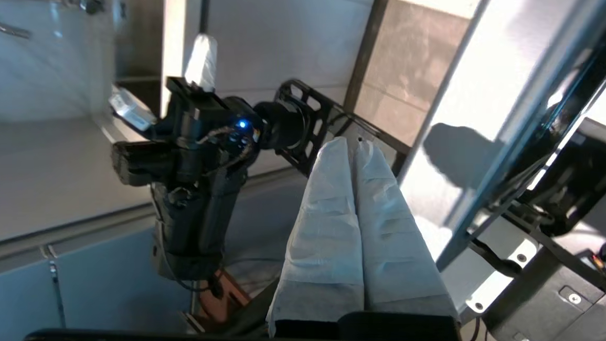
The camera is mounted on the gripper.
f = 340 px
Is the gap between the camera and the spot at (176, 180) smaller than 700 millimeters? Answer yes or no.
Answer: Yes
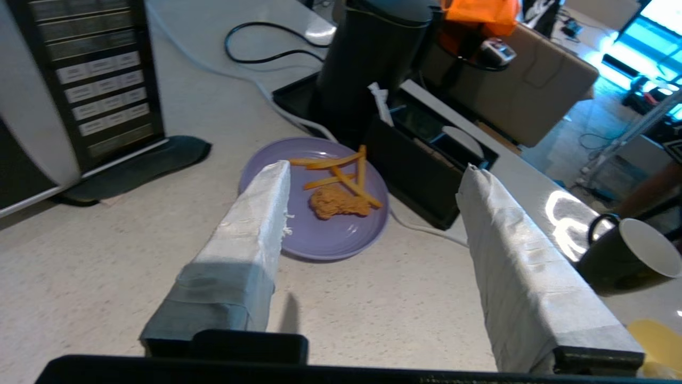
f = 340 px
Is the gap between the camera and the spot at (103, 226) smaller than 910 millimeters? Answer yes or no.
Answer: Yes
